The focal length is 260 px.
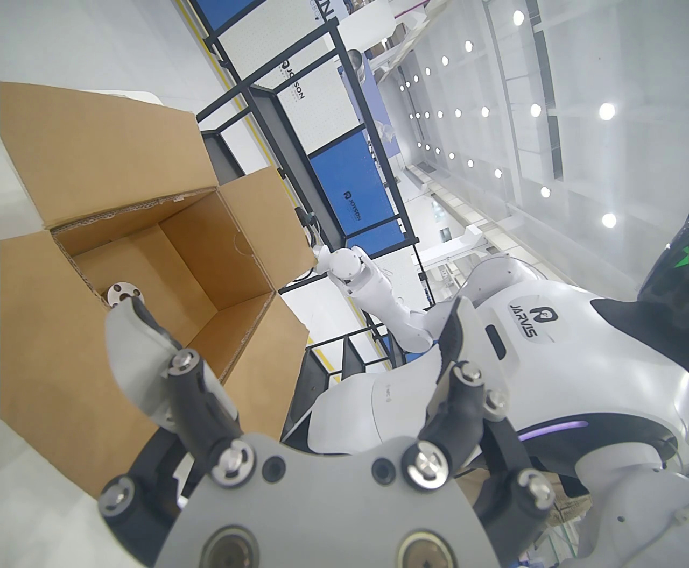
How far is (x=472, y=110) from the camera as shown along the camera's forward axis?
16.476 feet

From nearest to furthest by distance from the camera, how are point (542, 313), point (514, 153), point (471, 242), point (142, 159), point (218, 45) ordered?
1. point (142, 159)
2. point (542, 313)
3. point (218, 45)
4. point (514, 153)
5. point (471, 242)

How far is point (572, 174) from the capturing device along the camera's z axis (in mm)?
3972

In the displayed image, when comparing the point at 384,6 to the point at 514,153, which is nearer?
the point at 384,6

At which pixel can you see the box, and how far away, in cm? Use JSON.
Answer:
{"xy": [177, 252], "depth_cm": 52.4}

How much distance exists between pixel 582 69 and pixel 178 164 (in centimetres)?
535.2

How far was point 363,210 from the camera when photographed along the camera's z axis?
312.7cm

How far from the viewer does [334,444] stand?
54.9 cm

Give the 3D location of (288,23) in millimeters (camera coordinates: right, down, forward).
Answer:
(-377, -2494, 2266)

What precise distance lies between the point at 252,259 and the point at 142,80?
1.794 m

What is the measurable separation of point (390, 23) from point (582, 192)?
159.62 inches

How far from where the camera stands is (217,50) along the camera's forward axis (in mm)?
2382

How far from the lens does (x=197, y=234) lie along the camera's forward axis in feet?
1.640

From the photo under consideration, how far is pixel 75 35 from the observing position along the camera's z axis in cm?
107.6

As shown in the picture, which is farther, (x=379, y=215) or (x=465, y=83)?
(x=465, y=83)

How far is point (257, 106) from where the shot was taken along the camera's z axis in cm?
86.7

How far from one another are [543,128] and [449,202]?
7.631 ft

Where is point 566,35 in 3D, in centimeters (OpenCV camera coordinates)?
(322.0, -343.8, 300.6)
